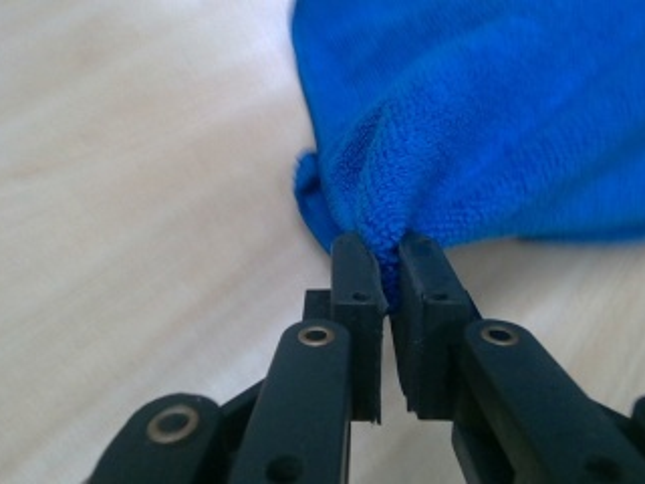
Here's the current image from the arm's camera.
Between point x=299, y=31 and point x=271, y=315, the object deeper in the scene is point x=299, y=31.
Measured point to point, point x=428, y=319 and point x=184, y=59 are 20 centimeters apart.
The range from the camera to point x=107, y=293 is 16 centimeters.
The Euclidean distance from point x=271, y=315 to point x=523, y=359 measures 10 centimeters.
The 3D distance between point x=535, y=251 and point x=299, y=31 comes to 15 centimeters.
From where the picture was taken, point x=428, y=319 is about 8 centimeters away.
Weighing point x=523, y=359 against point x=535, y=251 for camera distance, the nearer is point x=523, y=359.
